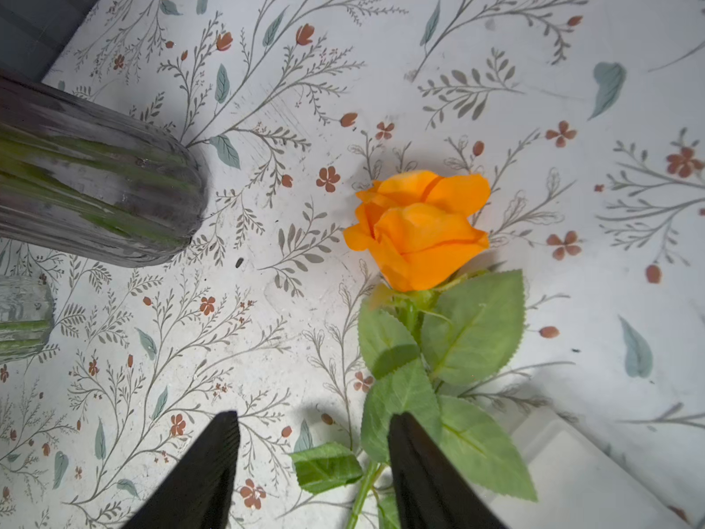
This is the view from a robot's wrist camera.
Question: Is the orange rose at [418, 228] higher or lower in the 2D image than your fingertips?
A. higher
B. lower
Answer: A. higher

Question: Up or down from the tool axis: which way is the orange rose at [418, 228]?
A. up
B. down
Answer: A. up

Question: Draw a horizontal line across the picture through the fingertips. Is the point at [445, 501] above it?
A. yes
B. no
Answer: B. no

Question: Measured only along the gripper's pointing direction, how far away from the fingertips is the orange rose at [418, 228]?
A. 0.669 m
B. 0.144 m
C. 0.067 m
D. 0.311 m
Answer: C. 0.067 m

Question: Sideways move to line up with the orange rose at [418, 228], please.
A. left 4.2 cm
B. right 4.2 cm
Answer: B. right 4.2 cm

